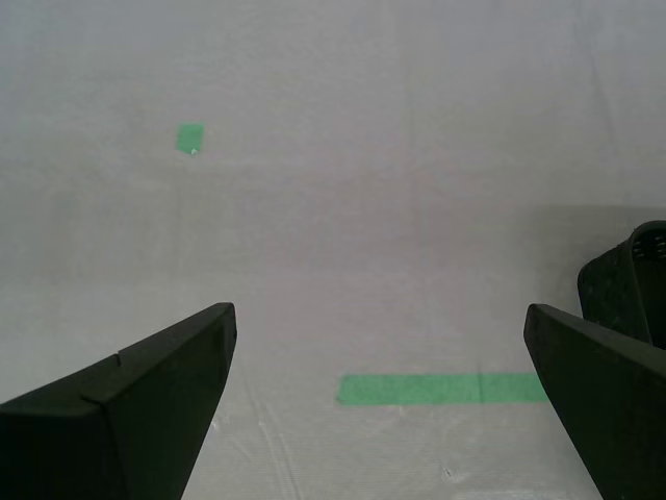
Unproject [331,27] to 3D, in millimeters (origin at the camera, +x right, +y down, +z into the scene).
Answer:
(-9, -200, 359)

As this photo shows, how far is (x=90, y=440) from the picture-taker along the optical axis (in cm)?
5.5

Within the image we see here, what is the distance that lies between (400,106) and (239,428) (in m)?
0.269

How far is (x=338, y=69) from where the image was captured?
0.345 m

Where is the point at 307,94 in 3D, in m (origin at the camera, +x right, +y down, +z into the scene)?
(-0.028, -0.131, 0.334)

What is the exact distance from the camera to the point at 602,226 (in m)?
0.316

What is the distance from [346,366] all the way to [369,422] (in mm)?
38

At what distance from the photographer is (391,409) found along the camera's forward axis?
10.29 inches

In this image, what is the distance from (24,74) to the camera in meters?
0.321

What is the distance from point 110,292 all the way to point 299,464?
0.166m

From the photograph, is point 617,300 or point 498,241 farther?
point 498,241

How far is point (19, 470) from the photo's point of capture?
4.5 cm

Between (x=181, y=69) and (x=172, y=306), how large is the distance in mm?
198

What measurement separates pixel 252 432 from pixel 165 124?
235mm

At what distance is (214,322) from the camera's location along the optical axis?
93 mm

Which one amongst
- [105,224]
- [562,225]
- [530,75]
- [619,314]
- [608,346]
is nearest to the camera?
[608,346]

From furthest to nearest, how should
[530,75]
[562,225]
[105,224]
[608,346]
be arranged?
[530,75] → [562,225] → [105,224] → [608,346]

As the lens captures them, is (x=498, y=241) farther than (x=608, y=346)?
Yes

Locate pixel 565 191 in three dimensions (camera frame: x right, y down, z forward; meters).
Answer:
(0.179, -0.051, 0.324)

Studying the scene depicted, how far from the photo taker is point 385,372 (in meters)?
0.269

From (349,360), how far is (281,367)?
4.4cm

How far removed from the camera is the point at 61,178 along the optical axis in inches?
11.64
